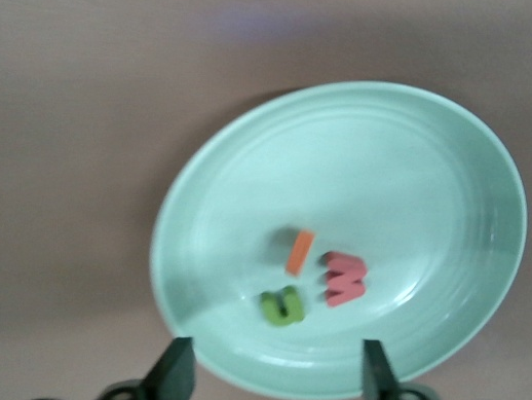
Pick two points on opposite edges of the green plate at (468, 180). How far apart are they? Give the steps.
Physical size: about 19.4 cm
Edge pixels: (155, 296), (521, 183)
Size in pixels = sqrt((521 - 155)^2 + (296 - 183)^2) = 383 px
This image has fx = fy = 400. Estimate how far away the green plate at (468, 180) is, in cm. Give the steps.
Distance from the camera = focal length * physical size / size in pixels = 400 * 19.4 / 383 = 20.3 cm
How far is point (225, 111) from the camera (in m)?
0.19
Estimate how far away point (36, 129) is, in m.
0.18
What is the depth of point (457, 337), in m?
0.25
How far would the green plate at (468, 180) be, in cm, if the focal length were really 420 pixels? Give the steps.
Distance from the camera = focal length * physical size / size in pixels = 420 * 19.4 / 383 = 21.3 cm
